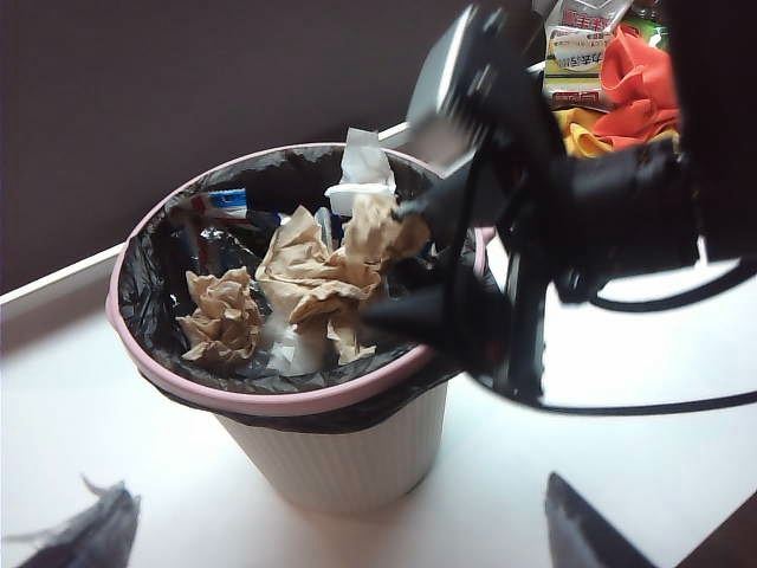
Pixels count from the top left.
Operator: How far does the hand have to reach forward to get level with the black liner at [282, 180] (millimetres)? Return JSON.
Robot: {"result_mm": 361}
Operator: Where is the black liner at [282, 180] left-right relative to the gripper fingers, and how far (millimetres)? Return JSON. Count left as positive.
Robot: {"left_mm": 82}
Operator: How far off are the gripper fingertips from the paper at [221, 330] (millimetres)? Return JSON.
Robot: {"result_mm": 241}
